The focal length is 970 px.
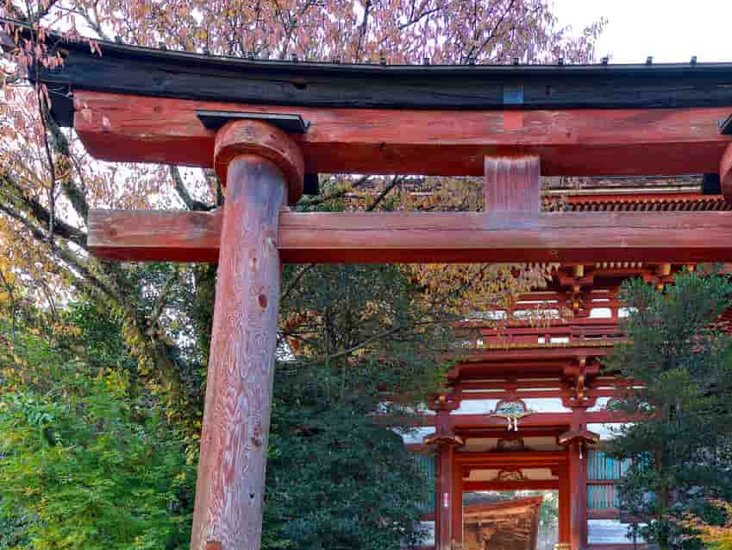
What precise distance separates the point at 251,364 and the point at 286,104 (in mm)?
2080

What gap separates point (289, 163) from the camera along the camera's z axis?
7.60 metres

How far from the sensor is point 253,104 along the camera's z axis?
7.69 m

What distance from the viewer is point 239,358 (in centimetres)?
698

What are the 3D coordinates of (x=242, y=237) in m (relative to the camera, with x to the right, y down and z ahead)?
(-0.88, -0.27, 7.32)

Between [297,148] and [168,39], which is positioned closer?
[297,148]

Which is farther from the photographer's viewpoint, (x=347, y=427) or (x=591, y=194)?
(x=591, y=194)

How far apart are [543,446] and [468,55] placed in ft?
30.0

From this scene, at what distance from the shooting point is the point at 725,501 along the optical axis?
10.4m

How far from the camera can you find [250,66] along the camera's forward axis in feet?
25.0

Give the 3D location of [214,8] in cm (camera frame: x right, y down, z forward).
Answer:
(-154, -278, 1045)

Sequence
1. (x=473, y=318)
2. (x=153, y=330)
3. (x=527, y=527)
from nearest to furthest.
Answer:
1. (x=153, y=330)
2. (x=473, y=318)
3. (x=527, y=527)

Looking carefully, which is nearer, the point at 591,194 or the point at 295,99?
the point at 295,99

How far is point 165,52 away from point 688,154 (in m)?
4.11

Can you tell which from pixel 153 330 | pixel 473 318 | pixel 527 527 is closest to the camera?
pixel 153 330

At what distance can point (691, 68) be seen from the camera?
725 centimetres

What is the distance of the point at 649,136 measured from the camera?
7.33 meters

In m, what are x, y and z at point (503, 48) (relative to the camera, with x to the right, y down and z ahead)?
(1.60, -2.61, 11.13)

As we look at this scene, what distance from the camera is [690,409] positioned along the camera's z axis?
427 inches

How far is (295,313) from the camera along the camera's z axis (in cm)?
1167

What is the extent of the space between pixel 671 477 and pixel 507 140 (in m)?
5.52

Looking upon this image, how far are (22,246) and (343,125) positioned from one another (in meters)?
5.00

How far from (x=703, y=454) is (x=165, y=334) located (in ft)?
20.6
